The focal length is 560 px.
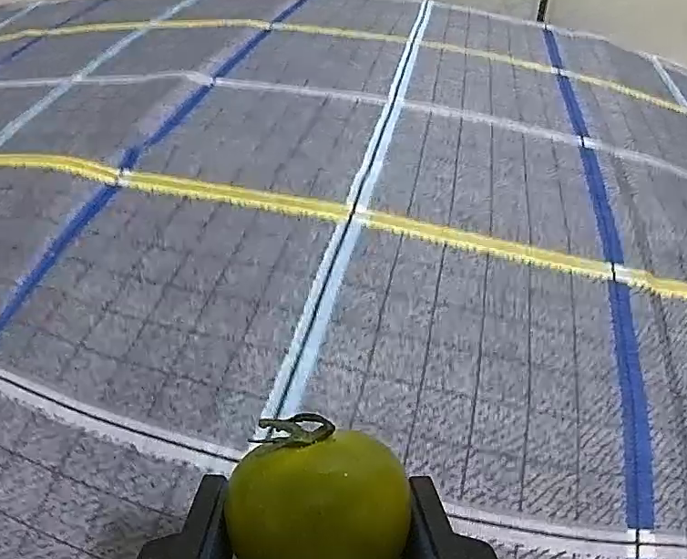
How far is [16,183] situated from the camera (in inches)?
9.04

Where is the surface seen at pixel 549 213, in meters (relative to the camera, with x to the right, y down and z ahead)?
(0.086, -0.029, 0.223)

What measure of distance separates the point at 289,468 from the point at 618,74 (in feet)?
1.314

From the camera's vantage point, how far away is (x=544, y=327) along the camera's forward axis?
176 mm

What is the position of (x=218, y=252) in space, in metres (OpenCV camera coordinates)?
(-0.044, -0.010, 0.196)

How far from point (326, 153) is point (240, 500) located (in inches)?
7.06

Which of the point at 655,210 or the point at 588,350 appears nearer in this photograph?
the point at 588,350

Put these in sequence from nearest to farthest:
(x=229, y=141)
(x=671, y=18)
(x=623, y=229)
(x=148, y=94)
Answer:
(x=623, y=229) → (x=229, y=141) → (x=148, y=94) → (x=671, y=18)

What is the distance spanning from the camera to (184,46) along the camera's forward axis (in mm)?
353

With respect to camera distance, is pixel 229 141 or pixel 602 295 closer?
pixel 602 295

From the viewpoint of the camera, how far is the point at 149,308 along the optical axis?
175 mm

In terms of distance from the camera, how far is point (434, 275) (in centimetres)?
19.1

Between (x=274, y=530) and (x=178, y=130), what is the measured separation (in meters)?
0.218

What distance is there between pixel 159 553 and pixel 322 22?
395 millimetres

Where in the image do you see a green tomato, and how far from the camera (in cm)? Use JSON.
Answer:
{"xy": [319, 537], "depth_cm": 9.0}

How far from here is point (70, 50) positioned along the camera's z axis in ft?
1.197

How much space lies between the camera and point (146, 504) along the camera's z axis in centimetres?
12.6

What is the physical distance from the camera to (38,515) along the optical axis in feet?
0.394
